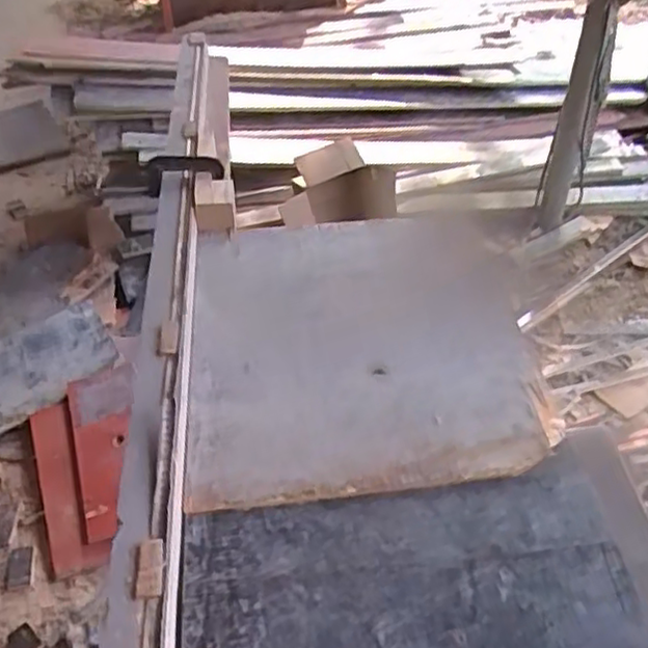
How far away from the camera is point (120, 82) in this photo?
267.7 cm

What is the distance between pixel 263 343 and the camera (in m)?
1.015

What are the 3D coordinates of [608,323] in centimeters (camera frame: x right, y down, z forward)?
(82.2, -0.2, 205.6)

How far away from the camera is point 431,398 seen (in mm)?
894

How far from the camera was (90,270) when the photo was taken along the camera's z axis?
7.778 feet

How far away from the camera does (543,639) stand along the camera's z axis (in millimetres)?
673

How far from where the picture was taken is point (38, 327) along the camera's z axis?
2.139 meters

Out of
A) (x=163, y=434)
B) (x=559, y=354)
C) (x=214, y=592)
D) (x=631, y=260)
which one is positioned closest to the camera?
(x=214, y=592)

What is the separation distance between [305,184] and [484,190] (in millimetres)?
628

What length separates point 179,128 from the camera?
4.849 ft

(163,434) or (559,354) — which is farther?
(559,354)

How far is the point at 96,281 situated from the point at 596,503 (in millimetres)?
1860

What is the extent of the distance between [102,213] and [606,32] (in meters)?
1.639

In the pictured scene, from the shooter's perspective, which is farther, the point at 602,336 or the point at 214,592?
the point at 602,336

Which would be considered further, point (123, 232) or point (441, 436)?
point (123, 232)

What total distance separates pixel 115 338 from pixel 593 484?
1.569 meters

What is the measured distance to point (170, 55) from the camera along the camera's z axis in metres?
2.546

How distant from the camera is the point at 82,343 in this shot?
207.3 cm

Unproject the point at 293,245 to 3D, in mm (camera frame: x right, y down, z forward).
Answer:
(-50, -129, 1212)

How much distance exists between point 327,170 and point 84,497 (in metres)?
1.144

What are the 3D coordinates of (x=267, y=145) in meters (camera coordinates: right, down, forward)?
(-0.200, -0.633, 2.626)

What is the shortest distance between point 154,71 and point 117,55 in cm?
23.8

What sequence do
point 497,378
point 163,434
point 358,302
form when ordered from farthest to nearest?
1. point 358,302
2. point 497,378
3. point 163,434
